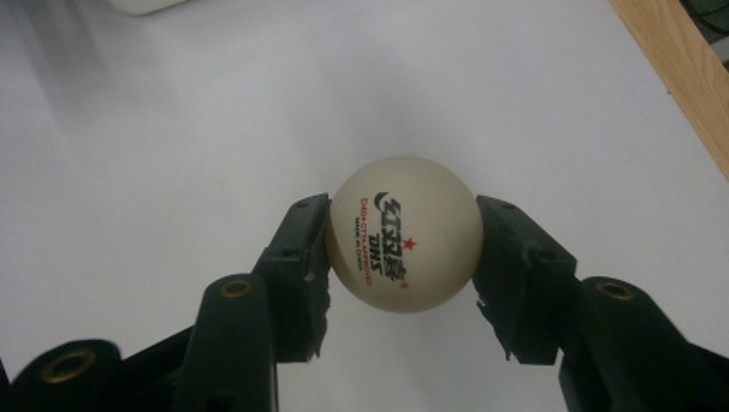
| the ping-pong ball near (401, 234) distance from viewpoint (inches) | 3.2 |
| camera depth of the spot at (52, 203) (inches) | 9.0 |
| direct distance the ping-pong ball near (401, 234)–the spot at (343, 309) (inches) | 6.7 |
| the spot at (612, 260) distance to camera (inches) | 10.8 |
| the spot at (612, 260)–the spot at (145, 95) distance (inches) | 13.8 |
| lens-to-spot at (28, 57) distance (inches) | 9.6 |
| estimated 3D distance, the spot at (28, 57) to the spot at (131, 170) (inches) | 4.1 |
